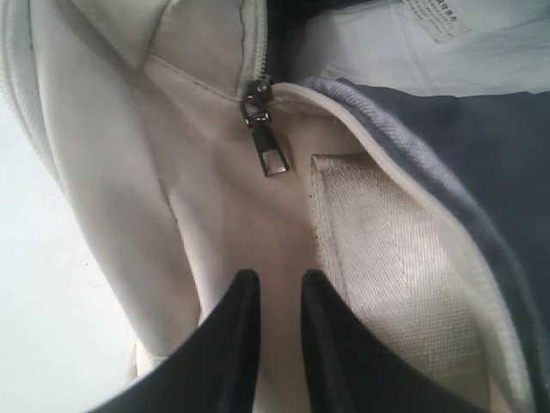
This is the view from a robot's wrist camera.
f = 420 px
Q1. Which is farther out, the spot at x=136, y=124 or the spot at x=339, y=40?
A1. the spot at x=339, y=40

Q2. I want the one farther from the camera, the spot at x=212, y=201 or the spot at x=82, y=186.
A2. the spot at x=212, y=201

Q3. Depth of the spot at x=120, y=354 from the viewer (cm)? Round it. Don't use digits.
A3. twenty-four centimetres

Q4. How far is the spot at x=207, y=255 from where the picture was taken (cm)? Round it. Don't use digits.
A4. thirteen centimetres

